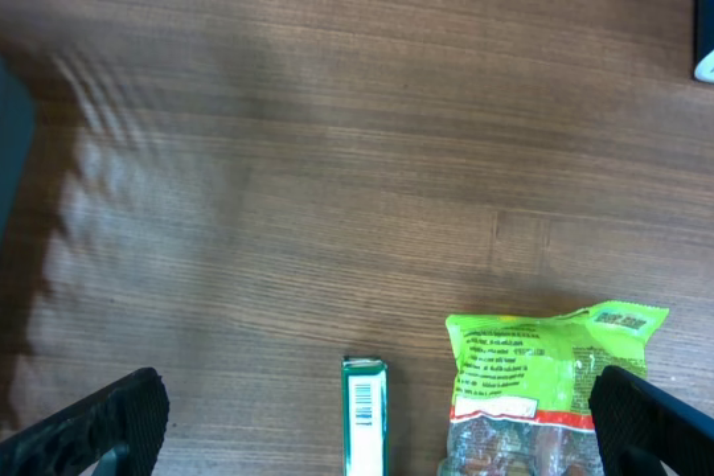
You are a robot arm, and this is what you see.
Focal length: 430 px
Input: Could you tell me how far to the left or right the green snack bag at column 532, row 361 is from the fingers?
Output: 0.085 m to the right.
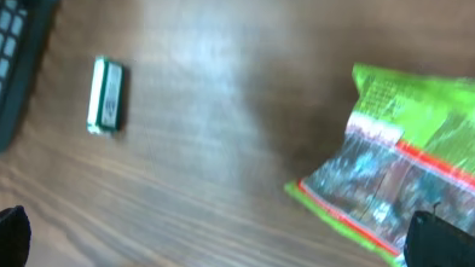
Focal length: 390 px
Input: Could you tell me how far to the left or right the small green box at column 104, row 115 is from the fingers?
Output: 0.147 m to the left.
